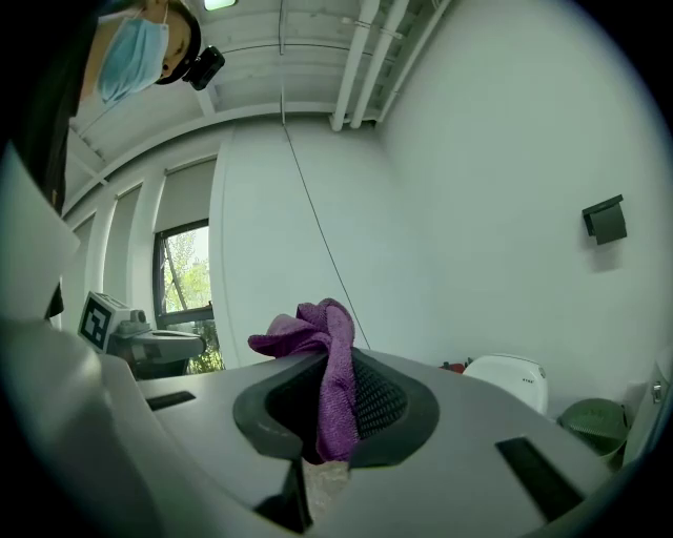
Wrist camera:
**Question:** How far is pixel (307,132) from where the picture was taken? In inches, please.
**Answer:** ~45.9 in

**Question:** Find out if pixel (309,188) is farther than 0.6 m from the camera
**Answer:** yes

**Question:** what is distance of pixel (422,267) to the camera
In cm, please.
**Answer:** ~114.5 cm

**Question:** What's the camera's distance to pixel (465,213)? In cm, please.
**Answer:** ~77.8 cm

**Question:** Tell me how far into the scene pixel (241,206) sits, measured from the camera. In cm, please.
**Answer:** ~94.5 cm

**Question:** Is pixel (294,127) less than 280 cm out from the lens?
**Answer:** yes

